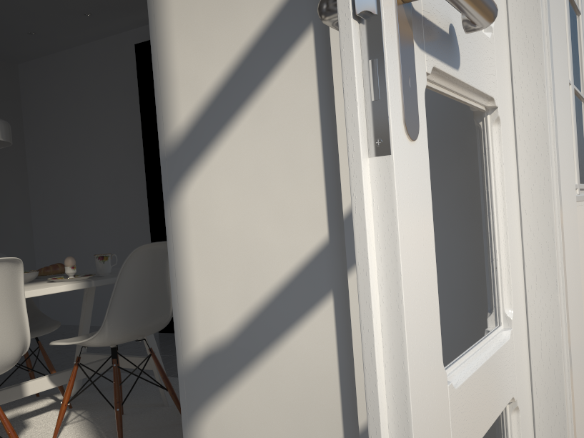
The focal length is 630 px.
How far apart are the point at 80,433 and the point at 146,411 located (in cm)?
34

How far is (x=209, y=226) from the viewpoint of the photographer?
1.51 metres

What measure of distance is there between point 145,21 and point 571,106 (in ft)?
11.8

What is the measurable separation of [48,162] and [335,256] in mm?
5368

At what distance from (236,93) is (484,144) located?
26.2 inches

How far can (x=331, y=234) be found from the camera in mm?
1345

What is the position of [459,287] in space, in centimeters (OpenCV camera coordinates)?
(31, 13, 117)

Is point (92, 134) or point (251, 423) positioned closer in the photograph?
point (251, 423)

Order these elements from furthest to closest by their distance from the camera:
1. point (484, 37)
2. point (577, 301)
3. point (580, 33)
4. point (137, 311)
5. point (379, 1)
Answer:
point (580, 33)
point (137, 311)
point (577, 301)
point (484, 37)
point (379, 1)

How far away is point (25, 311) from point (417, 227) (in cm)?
179

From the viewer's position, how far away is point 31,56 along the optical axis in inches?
237

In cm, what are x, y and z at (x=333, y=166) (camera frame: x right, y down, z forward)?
(9, -11, 134)

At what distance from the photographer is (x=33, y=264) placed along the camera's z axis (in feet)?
20.4

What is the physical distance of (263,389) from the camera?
1449mm

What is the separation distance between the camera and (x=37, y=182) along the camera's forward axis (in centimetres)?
618

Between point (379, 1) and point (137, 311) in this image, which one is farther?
point (137, 311)

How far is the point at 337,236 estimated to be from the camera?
4.39ft

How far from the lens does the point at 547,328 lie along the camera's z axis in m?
1.03

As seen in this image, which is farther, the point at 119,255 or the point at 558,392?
the point at 119,255

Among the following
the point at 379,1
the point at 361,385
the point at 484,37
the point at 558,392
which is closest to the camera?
the point at 379,1

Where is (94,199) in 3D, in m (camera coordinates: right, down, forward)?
(-1.81, -0.18, 5.78)

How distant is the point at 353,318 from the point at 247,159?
1.44 ft

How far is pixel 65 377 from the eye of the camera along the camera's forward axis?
2.88m
